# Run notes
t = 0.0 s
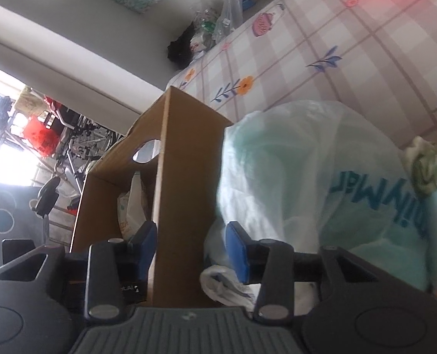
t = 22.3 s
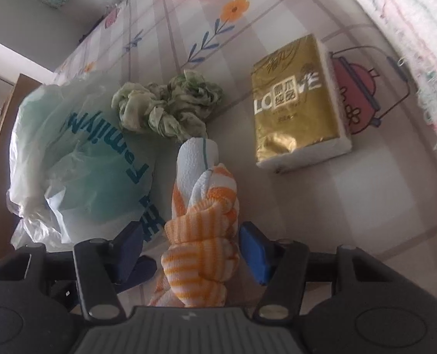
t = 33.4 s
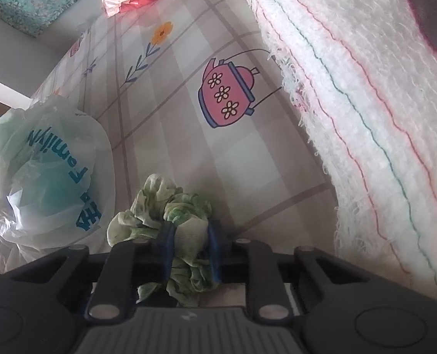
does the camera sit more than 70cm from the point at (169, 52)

No.

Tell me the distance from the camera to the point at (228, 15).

25.2cm.

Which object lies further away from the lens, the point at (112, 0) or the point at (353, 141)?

The point at (112, 0).

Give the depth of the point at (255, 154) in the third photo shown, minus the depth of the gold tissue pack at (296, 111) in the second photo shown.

2.9cm.

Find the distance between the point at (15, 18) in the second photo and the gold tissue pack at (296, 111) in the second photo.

201.2cm.

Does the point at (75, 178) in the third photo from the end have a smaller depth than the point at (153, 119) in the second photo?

No.

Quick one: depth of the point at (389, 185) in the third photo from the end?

18.0cm.

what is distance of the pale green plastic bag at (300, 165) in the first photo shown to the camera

21.2cm.

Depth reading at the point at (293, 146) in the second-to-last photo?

15.3cm.

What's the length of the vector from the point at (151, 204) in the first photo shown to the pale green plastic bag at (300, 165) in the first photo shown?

35.6cm.

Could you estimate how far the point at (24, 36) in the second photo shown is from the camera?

134.4cm.

